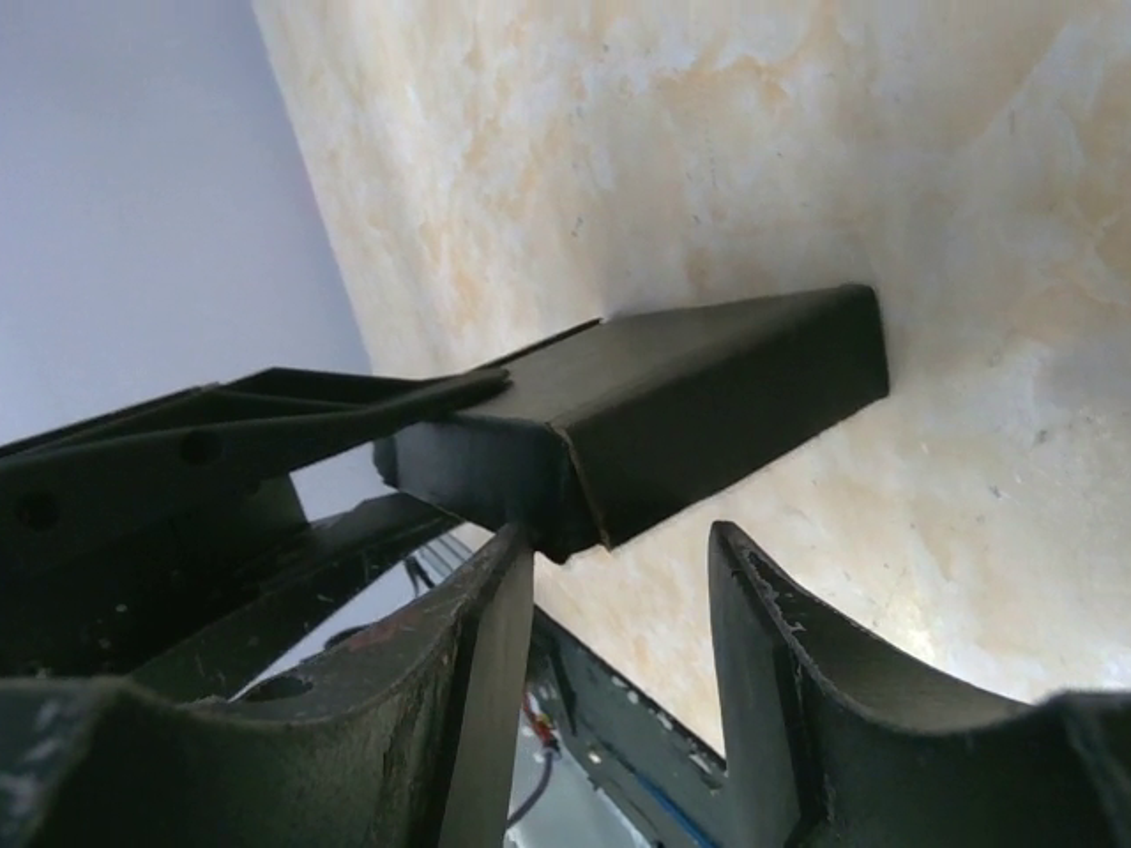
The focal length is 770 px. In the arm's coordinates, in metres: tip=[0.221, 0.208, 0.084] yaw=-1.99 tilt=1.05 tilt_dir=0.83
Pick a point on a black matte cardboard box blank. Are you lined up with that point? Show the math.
Black matte cardboard box blank: pixel (654, 401)
Where the gripper would land if lowered vertically: (886, 430)
Offset right in the picture ≈ -0.005 m
Offset up in the picture ≈ 0.025 m
Picture right, in the arm's axes = (cos(yaw), sin(yaw)) = (cos(-1.99), sin(-1.99)) = (-0.407, -0.913)
Picture up, in the arm's axes = (-sin(yaw), cos(yaw)) = (0.913, -0.407)
Move = offset right × picture right + offset up × picture up = -0.005 × (-0.407, -0.913) + 0.025 × (0.913, -0.407) = (0.025, -0.006) m
Target = tip + move = (0.221, 0.208) + (0.025, -0.006) = (0.246, 0.202) m
Distance to move = √(0.025² + (-0.006)²) = 0.026 m
Lined up (within 0.02 m)? 0.026 ≥ 0.02, so no
